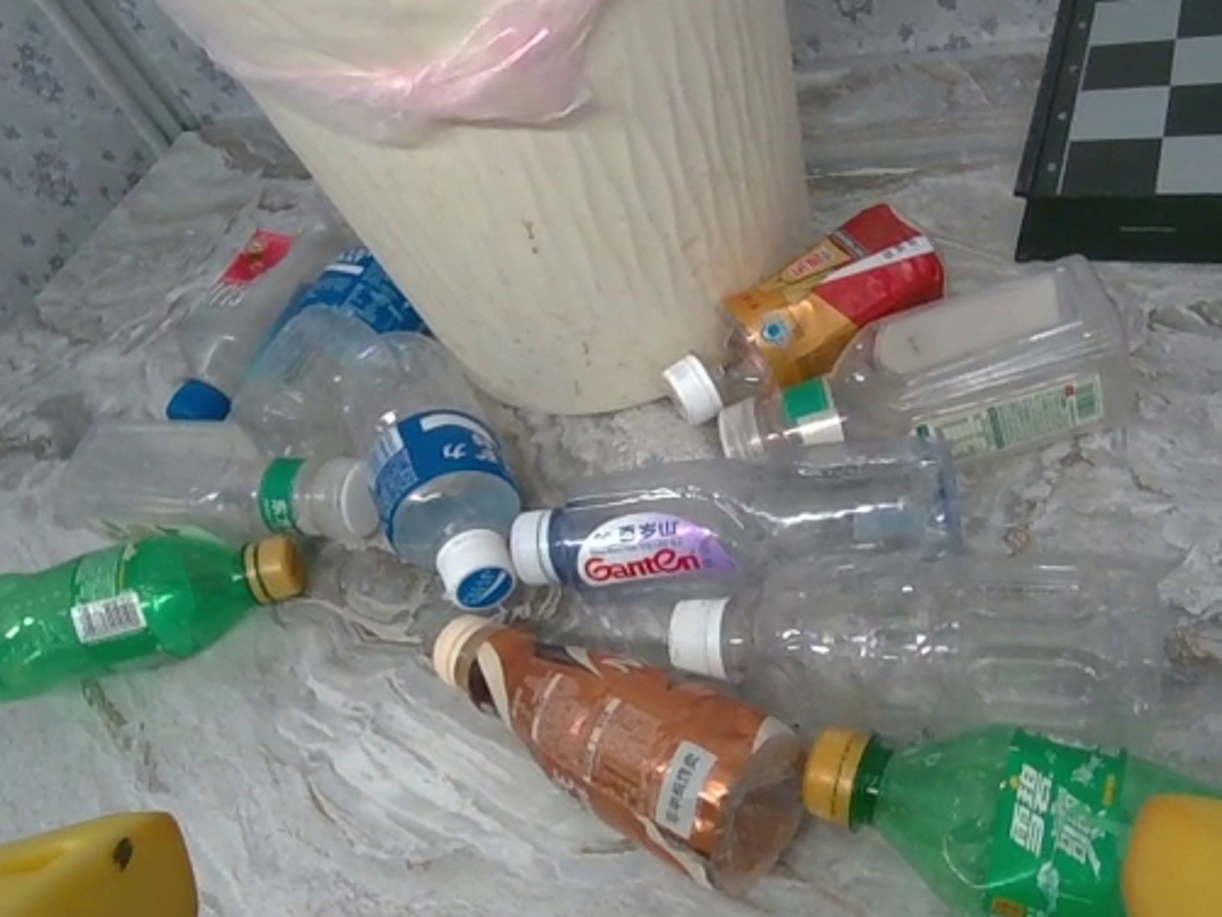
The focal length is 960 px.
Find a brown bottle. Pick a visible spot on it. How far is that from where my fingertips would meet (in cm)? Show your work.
Where the fingertips would meet: at (660, 851), depth ≈ 9.3 cm
Brown bottle: at (635, 747), depth ≈ 31.0 cm
Forward = object depth − fingertip depth = 31.0 − 9.3 = 21.7 cm
Right of the fingertips ≈ -0.6 cm
Down from the fingertips ≈ 4.8 cm
Total distance = √(forward² + right² + down²) = √(21.7² + (-0.6)² + 4.8²) = 22.2 cm
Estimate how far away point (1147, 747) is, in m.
0.299
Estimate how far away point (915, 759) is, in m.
0.298
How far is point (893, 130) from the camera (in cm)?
56.3
